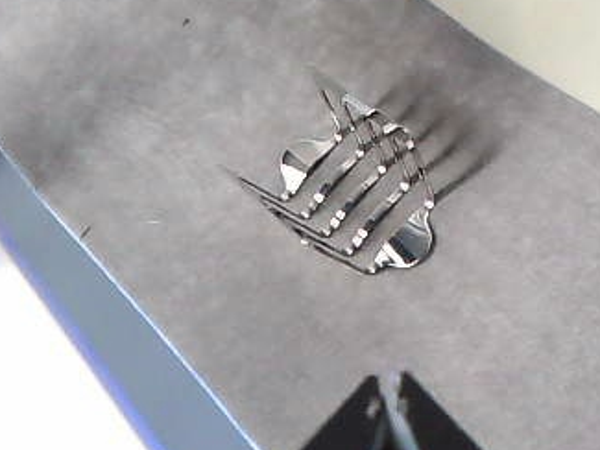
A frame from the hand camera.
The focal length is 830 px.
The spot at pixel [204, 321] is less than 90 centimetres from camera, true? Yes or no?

Yes.

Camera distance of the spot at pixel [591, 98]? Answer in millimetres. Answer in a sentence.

The estimated depth of the spot at pixel [591, 98] from the camera is 397 millimetres.

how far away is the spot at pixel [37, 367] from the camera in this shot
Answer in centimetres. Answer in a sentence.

The z-distance from the camera to the spot at pixel [37, 367] is 52.6 centimetres.

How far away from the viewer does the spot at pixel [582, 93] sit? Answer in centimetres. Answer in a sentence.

The spot at pixel [582, 93] sits 39.9 centimetres from the camera.

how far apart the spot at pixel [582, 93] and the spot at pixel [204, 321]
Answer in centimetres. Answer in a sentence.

The 3D distance between the spot at pixel [582, 93] and the spot at pixel [204, 321] comes to 24.6 centimetres.

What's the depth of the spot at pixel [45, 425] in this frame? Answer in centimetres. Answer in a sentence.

The camera is separated from the spot at pixel [45, 425] by 50.7 centimetres.

